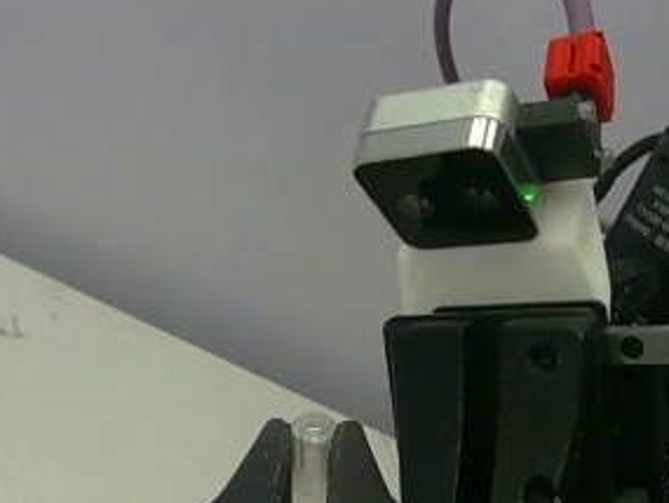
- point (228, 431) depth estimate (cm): 74
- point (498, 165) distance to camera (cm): 22
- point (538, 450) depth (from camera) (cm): 21
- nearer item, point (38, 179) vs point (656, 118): point (656, 118)
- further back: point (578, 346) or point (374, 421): point (374, 421)
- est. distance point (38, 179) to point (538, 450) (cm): 76
